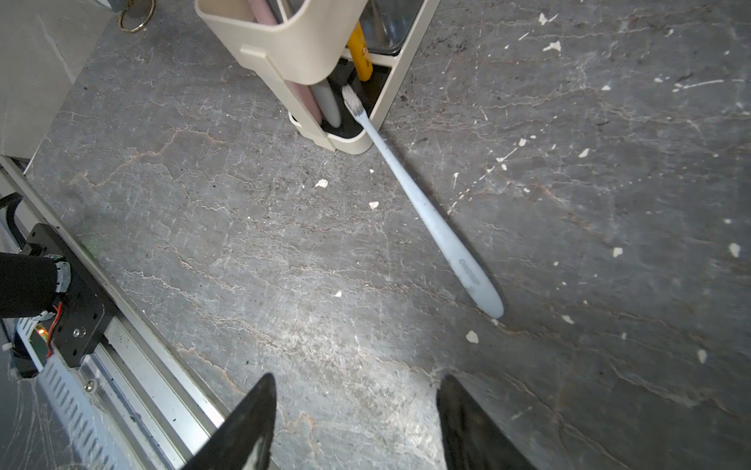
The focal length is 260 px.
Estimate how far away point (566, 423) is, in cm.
14.9
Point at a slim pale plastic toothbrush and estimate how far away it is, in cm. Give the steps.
Pixel: (473, 278)
Endpoints: (342, 95), (500, 316)
Apparent size = √((500 − 342)² + (316 − 95)²) = 272 px
Actual size ≈ 19.2 cm
Distance = focal length × actual size / apparent size = 260 × 19.2 / 272 = 18.4 cm
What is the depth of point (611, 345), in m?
0.150
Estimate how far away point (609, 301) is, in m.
0.154
